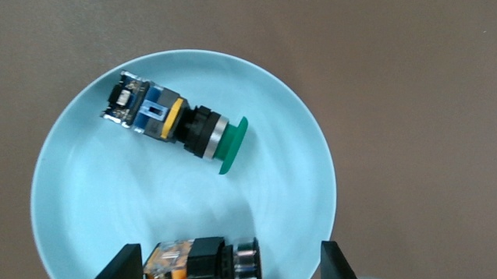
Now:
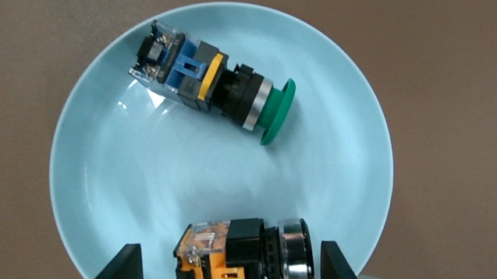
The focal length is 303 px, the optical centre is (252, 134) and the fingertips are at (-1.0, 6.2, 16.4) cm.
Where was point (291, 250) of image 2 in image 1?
[243, 265]
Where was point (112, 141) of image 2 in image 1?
[89, 171]
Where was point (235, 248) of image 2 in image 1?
[195, 265]
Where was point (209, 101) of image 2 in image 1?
[172, 139]
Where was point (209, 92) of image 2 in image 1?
[170, 132]
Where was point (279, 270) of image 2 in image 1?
out of view
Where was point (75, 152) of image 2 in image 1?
[54, 181]
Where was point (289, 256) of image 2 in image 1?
[241, 271]
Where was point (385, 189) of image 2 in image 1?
[329, 209]
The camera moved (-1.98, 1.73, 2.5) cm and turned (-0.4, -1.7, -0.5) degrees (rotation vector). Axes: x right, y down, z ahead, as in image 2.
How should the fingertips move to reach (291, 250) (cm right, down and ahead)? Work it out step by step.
Same point in image 1: (243, 265)
Lens distortion: small
Without the rotation = (243, 265) rotated by (0.4, 1.7, 0.5) degrees = (251, 262)
Disparity in x = 251 - 291 = -40 px
Pixels from centre = 251 - 252 = -1 px
Depth = (focal length * move right - pixels from centre * move ahead) / disparity = (303 * (-1.98) - (-1) * 2.5) / (-40) = (-599.94 - (-2.5)) / (-40) = -597.44 / (-40) = 14.9 cm
Right of the camera = (x - centre x) * depth / focal length = (291 - 252) * 14.9 / 303 = 1.9 cm
Down from the camera = (y - centre y) * depth / focal length = (250 - 134) * 14.9 / 303 = 5.7 cm
From the fingertips = (right, down, depth) - fingertips = (1.9, 5.7, 14.9) - (-1.0, 6.2, 16.4) = (2.9, -0.5, -1.5) cm
Between the fingers? maybe
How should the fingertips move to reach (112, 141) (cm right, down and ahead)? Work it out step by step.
Same point in image 1: (89, 171)
Lens distortion: small
Without the rotation = (89, 171) rotated by (0.4, 1.7, 0.5) degrees = (100, 167)
Disparity in y = 167 - 141 = 26 px
Pixels from centre = 167 - 134 = 33 px
Depth = (focal length * move down - pixels from centre * move ahead) / disparity = (303 * 1.73 - 33 * 2.5) / 26 = (524.19 - 82.5) / 26 = 441.69 / 26 = 17.0 cm
Right of the camera = (x - centre x) * depth / focal length = (112 - 252) * 17.0 / 303 = -7.9 cm
Down from the camera = (y - centre y) * depth / focal length = (141 - 134) * 17.0 / 303 = 0.4 cm
From the fingertips = (right, down, depth) - fingertips = (-7.9, 0.4, 17.0) - (-1.0, 6.2, 16.4) = (-6.9, -5.8, 0.6) cm
Between the fingers? no
